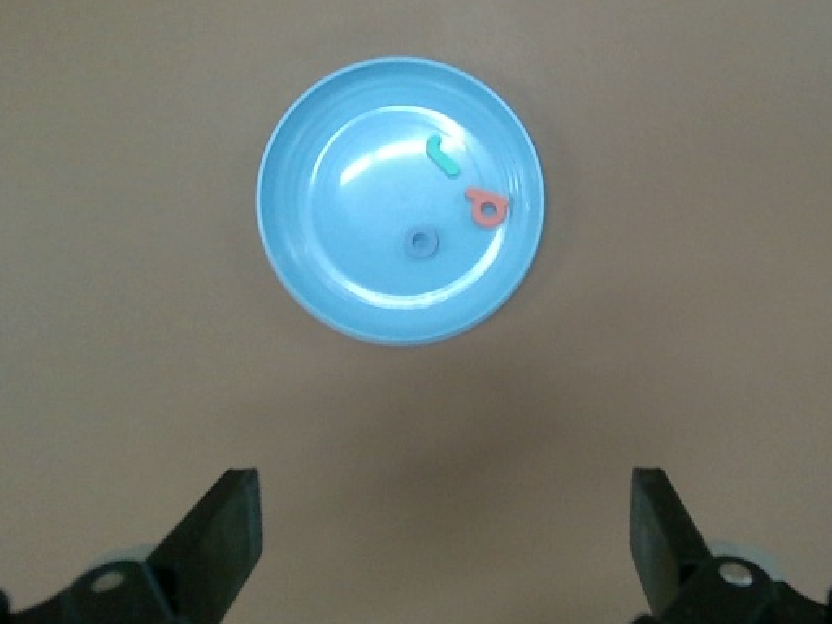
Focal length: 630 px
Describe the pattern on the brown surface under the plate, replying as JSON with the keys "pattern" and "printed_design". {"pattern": "plain", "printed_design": false}
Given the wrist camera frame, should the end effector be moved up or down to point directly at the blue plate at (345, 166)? Up.
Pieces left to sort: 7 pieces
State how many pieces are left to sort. There are 7 pieces left to sort.
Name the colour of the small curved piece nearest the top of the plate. Teal green
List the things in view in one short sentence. A round blue plate holding three small pieces, one green, one red and one blue, sits on a brown surface, with two dark gripper fingers at the bottom.
